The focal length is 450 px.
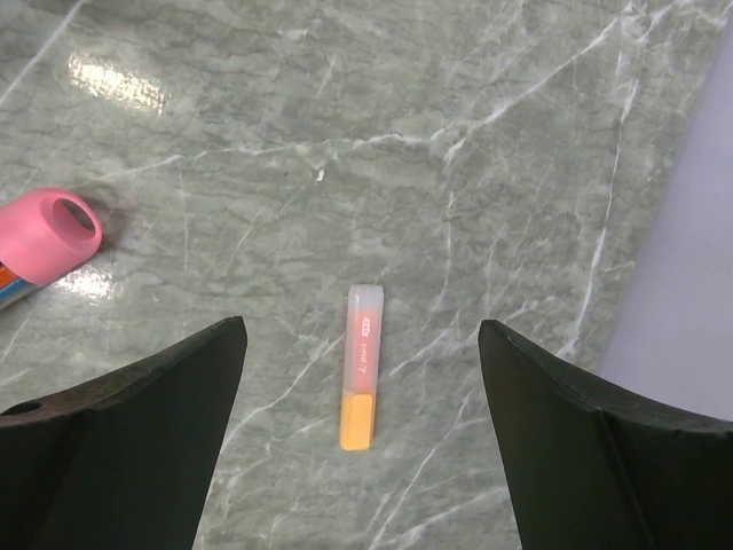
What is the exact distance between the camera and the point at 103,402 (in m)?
0.078

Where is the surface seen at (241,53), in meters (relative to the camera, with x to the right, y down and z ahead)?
(-0.078, -0.128, 0.261)

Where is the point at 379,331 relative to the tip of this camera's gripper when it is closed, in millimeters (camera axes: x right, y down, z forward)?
(8, 21, 153)

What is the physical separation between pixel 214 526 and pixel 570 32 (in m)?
0.423

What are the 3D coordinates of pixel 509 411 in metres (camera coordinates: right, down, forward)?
(0.034, 0.035, 0.114)

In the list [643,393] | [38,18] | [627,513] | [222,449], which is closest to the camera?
[627,513]

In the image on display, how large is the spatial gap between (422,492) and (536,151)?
0.270m

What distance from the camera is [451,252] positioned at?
31.7 cm

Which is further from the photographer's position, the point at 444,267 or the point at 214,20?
the point at 444,267

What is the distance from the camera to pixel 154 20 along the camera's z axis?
24.7cm

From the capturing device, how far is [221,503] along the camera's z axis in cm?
31.1

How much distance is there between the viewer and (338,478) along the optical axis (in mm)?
330

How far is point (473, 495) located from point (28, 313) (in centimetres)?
33.9

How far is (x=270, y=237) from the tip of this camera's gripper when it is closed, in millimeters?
154

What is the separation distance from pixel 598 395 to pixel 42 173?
0.953 ft

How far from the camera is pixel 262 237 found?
28.4 centimetres

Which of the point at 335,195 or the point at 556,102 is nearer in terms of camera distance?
the point at 335,195

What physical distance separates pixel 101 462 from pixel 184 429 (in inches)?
1.24

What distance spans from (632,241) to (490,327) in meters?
0.279

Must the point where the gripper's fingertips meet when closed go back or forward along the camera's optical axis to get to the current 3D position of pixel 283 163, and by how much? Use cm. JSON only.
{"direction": "forward", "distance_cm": 12.9}

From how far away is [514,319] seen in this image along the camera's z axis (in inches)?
13.42

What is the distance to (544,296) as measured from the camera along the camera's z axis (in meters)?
0.343

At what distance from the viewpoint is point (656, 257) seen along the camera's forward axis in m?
0.359

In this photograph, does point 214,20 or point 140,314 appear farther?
point 140,314

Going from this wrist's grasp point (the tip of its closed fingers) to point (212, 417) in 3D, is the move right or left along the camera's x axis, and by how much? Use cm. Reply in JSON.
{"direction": "left", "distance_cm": 3.8}

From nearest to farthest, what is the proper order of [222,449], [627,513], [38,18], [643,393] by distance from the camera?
[627,513], [38,18], [222,449], [643,393]

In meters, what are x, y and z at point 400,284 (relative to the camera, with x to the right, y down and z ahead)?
(0.017, 0.008, 0.312)
